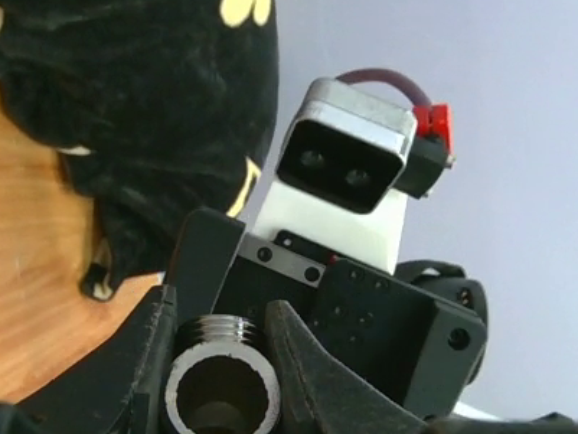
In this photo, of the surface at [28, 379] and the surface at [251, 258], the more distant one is the surface at [28, 379].
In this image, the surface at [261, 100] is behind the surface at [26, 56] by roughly 187 mm.
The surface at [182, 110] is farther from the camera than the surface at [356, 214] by 280 mm.
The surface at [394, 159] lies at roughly 221 mm from the camera.
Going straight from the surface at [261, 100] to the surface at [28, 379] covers 343 mm.
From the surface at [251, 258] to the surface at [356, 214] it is 47 mm.
